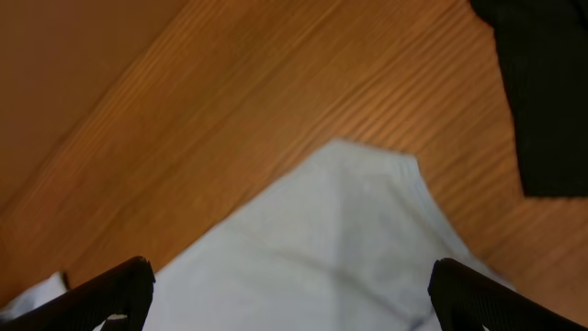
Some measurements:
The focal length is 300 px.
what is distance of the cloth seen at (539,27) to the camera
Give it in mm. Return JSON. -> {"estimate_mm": 252}
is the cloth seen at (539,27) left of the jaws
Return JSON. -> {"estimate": false}
